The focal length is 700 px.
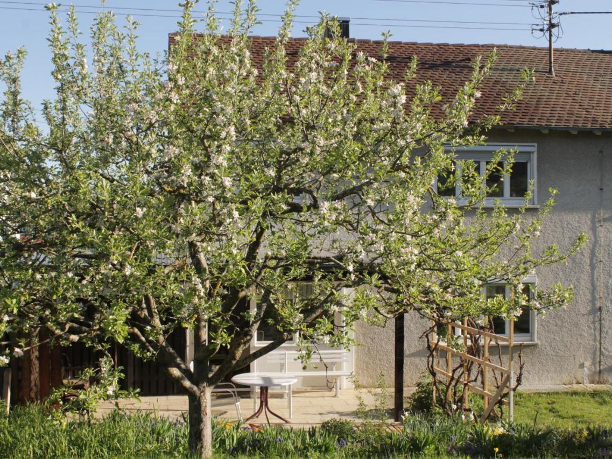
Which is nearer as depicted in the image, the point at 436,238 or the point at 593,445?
the point at 436,238

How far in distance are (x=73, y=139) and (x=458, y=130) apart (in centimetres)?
335

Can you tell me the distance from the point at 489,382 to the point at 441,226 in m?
8.25

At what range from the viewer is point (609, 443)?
781 centimetres

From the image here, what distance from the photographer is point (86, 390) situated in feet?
17.1

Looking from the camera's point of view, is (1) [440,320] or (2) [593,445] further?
(2) [593,445]

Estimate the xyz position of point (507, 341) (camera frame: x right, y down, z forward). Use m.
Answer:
(2.65, 1.47, 9.18)

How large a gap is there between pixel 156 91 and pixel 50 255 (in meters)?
1.56

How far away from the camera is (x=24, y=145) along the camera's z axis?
18.7 ft

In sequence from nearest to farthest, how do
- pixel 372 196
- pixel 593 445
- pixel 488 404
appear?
pixel 372 196, pixel 593 445, pixel 488 404

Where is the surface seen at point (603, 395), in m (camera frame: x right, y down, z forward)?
(5.44, 3.04, 12.80)

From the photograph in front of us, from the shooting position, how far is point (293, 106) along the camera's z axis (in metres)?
6.14

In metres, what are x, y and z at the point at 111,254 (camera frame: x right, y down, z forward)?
(-1.29, 0.16, 4.59)

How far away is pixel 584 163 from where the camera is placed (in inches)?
548

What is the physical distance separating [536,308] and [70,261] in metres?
4.26

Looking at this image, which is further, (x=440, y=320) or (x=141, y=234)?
(x=440, y=320)

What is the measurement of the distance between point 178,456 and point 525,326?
9.13 m

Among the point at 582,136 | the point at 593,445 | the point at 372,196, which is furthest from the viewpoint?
the point at 582,136

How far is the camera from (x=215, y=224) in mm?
5271

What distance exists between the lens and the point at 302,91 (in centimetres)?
609

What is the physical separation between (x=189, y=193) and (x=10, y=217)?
4.58 ft

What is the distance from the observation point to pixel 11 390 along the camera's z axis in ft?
34.1

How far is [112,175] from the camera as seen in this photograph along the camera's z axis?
5570mm
